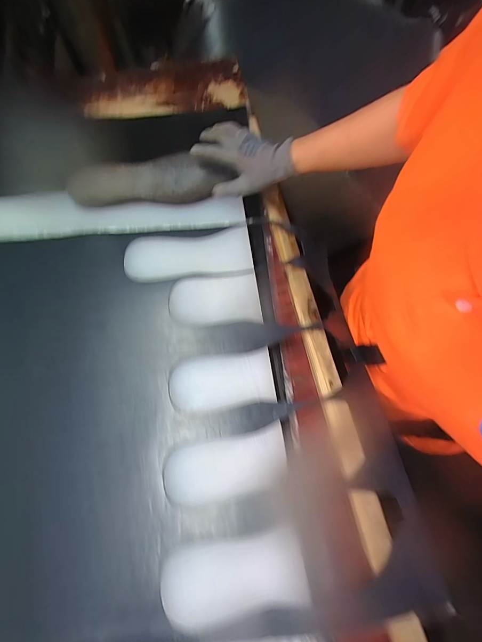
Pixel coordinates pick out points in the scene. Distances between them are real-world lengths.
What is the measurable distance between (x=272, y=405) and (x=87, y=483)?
0.25 metres

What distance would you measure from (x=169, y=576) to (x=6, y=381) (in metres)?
0.35

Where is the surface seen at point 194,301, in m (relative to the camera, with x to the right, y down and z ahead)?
(-0.070, -0.030, 0.484)

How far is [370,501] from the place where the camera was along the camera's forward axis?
386 millimetres

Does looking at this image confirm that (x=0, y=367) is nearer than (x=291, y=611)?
No

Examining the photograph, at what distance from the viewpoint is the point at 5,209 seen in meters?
0.53

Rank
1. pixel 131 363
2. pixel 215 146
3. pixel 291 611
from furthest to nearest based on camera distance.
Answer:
pixel 215 146, pixel 131 363, pixel 291 611

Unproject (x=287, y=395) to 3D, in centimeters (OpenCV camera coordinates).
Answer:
(6.8, 10.9, 45.6)

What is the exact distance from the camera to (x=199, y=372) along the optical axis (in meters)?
0.44

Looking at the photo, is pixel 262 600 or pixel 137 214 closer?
pixel 262 600

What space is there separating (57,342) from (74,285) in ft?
0.30

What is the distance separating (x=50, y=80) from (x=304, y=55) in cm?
77.8

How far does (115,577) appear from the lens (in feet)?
1.19

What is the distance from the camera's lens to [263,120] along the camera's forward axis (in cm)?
97.0

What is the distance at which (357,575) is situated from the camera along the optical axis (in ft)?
1.18

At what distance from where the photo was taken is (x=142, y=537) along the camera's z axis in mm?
378

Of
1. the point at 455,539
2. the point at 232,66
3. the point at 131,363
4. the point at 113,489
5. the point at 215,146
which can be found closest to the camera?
the point at 113,489

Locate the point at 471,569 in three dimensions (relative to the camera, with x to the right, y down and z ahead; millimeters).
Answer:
(964, 1038, 1281)

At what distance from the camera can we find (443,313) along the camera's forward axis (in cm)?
25.1

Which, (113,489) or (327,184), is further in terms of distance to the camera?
(327,184)

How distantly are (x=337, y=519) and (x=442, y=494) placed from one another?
1380 millimetres

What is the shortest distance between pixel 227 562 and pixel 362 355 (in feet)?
1.10

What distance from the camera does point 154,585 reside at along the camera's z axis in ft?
1.18
